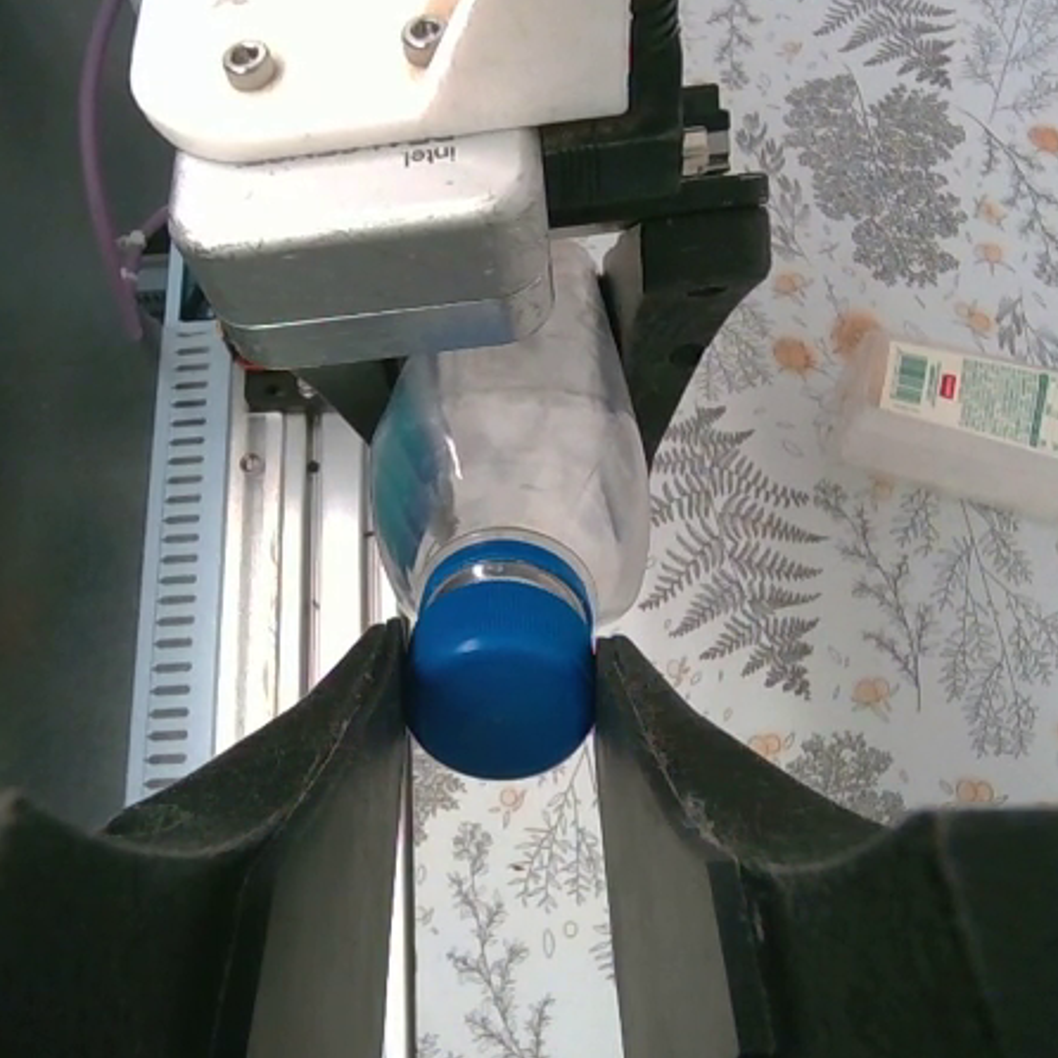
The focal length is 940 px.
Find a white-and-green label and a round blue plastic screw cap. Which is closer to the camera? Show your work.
White-and-green label: at (1009, 418), depth ~ 42.3 cm
Round blue plastic screw cap: at (501, 674), depth ~ 13.2 cm
Compare the depths: 13.2 < 42.3
Closer to the camera: round blue plastic screw cap
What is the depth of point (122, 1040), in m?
0.030
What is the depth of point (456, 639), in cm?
13.3
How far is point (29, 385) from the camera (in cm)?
50.9
